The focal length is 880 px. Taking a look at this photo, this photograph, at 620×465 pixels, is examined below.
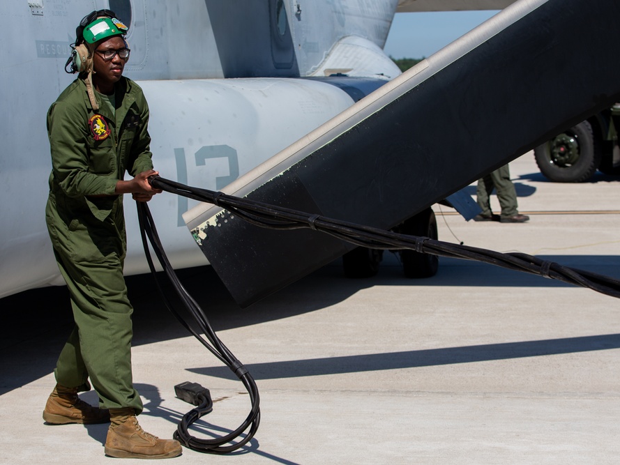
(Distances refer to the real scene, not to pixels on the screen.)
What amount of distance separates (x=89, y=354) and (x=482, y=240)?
6.98 meters

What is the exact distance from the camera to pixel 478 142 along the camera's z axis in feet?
16.5

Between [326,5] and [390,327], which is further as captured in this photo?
[326,5]

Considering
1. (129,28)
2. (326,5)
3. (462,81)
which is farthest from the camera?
(326,5)

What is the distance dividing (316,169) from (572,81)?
1527 millimetres

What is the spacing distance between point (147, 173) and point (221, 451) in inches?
52.5

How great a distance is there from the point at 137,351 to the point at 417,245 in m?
3.17

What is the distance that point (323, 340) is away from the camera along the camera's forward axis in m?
6.08

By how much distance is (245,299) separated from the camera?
5.32 metres

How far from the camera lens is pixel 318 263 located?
5.24 metres

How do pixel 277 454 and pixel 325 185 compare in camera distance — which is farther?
pixel 325 185

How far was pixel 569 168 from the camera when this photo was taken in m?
15.7

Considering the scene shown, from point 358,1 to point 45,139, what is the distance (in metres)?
5.99

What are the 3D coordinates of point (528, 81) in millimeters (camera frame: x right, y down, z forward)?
(1228, -844, 4920)

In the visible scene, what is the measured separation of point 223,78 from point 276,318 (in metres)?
1.93

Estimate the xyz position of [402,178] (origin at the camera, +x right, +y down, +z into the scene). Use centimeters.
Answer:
(54, -31, 511)

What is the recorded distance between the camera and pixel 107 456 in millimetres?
4083

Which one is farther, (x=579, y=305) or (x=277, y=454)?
(x=579, y=305)

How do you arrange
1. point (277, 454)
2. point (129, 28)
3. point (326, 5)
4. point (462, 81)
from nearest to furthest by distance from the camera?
point (277, 454)
point (462, 81)
point (129, 28)
point (326, 5)

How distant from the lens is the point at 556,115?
16.2 ft

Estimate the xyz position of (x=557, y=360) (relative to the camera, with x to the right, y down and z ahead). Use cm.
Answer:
(156, 81, 553)

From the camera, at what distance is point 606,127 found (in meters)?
15.1

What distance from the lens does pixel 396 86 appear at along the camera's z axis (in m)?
5.05
